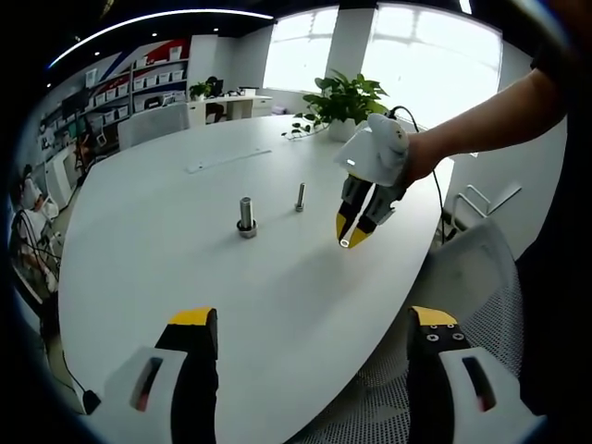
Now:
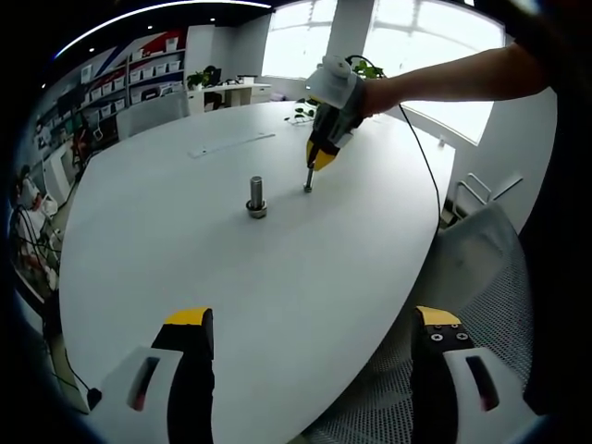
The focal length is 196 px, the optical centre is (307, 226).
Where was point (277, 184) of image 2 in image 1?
[270, 203]
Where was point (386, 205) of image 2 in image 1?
hidden
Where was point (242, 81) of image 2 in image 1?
[244, 93]
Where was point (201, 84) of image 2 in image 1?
[203, 95]
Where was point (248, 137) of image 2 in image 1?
[245, 153]
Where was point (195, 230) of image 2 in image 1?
[188, 248]
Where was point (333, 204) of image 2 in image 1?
[324, 224]
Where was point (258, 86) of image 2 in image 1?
[259, 98]
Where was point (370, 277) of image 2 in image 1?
[357, 298]
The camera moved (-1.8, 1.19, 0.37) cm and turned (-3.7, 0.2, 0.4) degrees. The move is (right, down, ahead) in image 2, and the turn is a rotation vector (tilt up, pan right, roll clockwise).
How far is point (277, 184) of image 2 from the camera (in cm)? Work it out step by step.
Match in image 1: (270, 203)
Lens distortion: small
Corrected for the turn = (270, 203) rotated by (3.7, -0.2, -0.4) degrees = (269, 190)
Parallax in x = 269 − 277 = -8 px, too small to triangulate
Estimated depth ≈ 39.0 cm
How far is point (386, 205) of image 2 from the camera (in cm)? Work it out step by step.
Match in image 1: hidden, so can't triangulate
Estimated depth ≈ 39.6 cm
